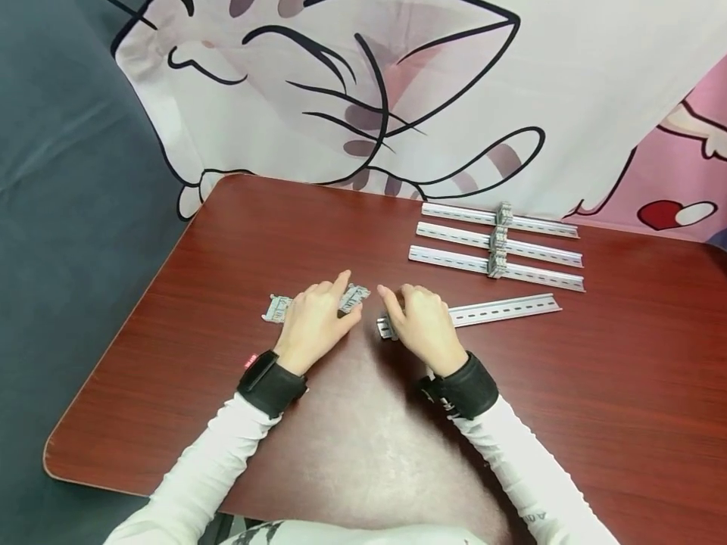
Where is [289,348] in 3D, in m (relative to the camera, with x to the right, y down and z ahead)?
(-0.082, 0.094, 0.397)

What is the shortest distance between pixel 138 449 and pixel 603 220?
854 millimetres

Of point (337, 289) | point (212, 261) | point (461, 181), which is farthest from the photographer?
point (461, 181)

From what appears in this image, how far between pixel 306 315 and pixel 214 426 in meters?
0.159

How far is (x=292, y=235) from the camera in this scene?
0.655m

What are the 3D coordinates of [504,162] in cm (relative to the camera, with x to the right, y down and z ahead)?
(24.1, -20.8, 62.9)

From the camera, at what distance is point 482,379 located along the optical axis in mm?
388

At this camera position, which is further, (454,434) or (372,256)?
(372,256)

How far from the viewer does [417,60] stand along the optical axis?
0.501 meters

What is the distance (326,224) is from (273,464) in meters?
0.440

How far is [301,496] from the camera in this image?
0.410 meters

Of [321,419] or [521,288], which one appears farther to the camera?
[521,288]

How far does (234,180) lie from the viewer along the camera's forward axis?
0.737 metres

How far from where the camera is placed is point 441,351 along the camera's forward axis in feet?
1.317

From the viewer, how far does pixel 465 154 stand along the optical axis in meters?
0.625

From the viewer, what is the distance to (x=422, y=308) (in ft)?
1.405

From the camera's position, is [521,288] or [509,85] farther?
[521,288]

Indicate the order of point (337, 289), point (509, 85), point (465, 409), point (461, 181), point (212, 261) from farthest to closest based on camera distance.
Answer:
point (461, 181)
point (212, 261)
point (509, 85)
point (337, 289)
point (465, 409)

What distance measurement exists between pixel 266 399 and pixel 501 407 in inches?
9.81

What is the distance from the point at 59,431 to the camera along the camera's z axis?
42.1 cm

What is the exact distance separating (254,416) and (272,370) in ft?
0.181

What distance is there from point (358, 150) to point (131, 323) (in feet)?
1.579

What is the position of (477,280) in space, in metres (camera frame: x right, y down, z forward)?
(0.195, 0.016, 0.626)
